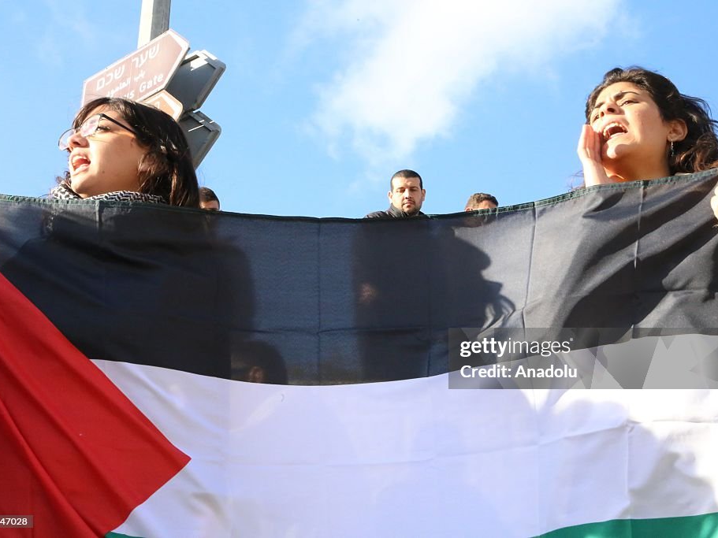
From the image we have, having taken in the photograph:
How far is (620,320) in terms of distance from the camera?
2755 millimetres

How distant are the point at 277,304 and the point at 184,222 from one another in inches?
14.1

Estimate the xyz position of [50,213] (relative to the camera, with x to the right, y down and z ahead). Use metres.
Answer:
(-0.87, -0.15, 2.93)

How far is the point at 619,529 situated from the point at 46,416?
1456 millimetres

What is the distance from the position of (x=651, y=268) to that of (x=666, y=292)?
80mm

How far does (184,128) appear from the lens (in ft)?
16.7

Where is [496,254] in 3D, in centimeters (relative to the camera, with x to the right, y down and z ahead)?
(40, -4, 298)

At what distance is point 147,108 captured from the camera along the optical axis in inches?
134

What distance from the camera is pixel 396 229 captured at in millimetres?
3054

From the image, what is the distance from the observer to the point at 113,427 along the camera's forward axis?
8.84 ft

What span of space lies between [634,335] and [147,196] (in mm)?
1475

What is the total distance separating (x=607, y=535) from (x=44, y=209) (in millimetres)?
1746

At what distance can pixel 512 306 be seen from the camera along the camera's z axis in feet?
9.43

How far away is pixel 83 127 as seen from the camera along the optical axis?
3279 mm

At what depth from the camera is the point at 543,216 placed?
2954 millimetres

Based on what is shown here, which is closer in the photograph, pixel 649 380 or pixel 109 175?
pixel 649 380

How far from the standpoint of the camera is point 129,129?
10.8ft

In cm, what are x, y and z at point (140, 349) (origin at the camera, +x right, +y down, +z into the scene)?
(-59, 22, 281)

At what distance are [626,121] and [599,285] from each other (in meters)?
0.71
